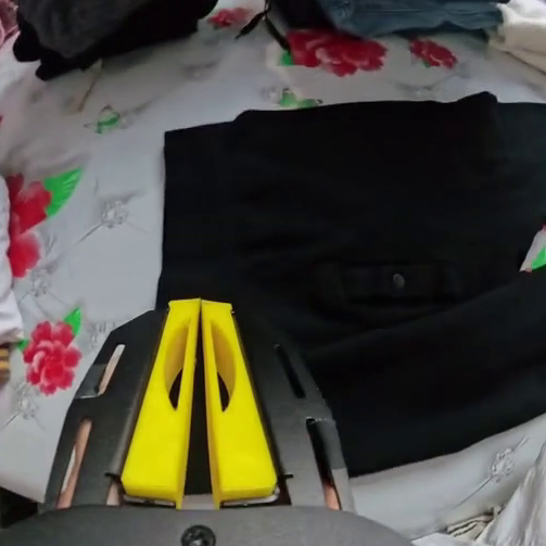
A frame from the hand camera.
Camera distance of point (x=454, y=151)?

272 mm

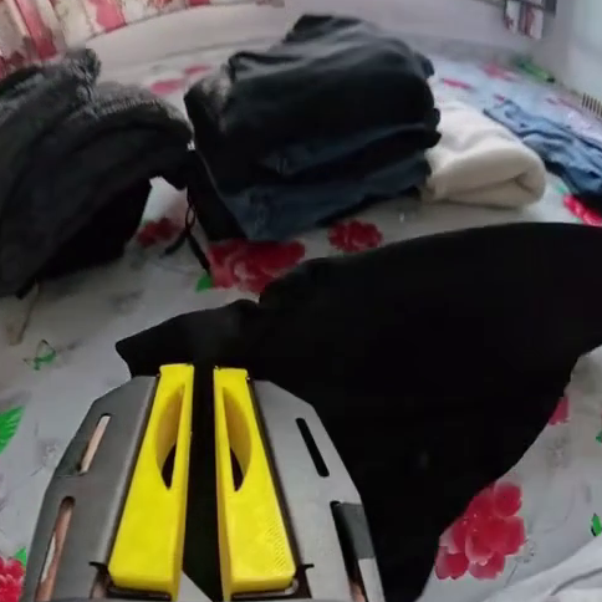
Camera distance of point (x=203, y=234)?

467 mm

